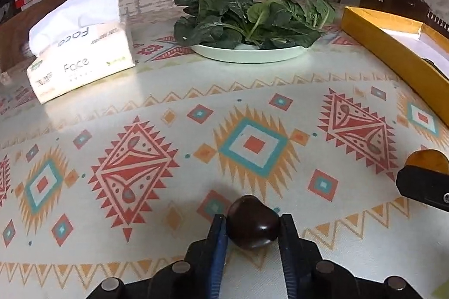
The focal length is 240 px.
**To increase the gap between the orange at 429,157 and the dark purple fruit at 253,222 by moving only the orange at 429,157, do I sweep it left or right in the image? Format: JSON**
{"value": "right"}

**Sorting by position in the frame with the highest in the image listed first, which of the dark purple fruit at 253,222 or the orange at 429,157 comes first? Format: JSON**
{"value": "the orange"}

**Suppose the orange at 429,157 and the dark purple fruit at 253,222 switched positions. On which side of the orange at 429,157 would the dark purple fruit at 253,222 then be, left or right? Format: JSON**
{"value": "right"}

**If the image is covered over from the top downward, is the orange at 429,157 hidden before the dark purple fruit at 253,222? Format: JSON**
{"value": "yes"}

